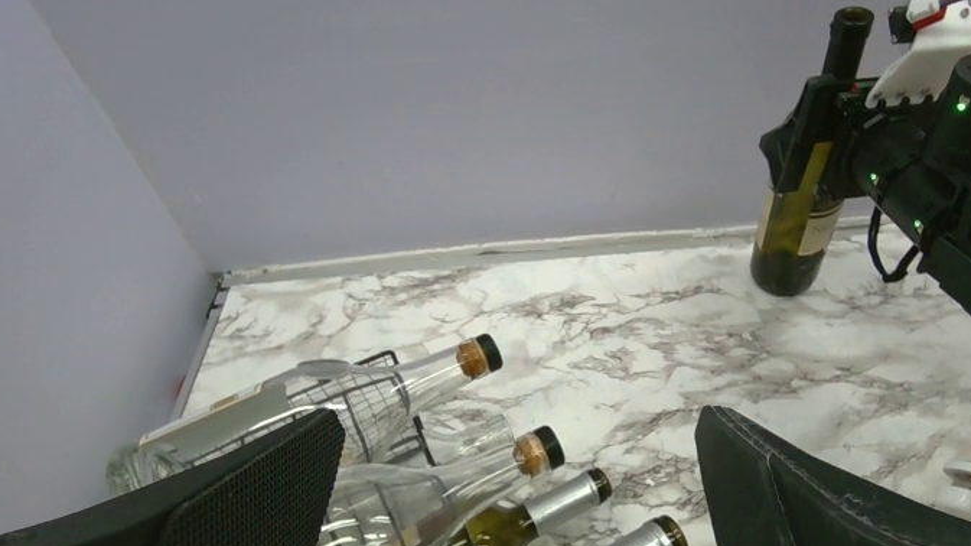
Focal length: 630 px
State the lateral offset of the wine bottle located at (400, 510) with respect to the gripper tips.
Looks like 3.2 in to the left.
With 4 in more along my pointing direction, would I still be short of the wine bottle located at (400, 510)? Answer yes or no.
no
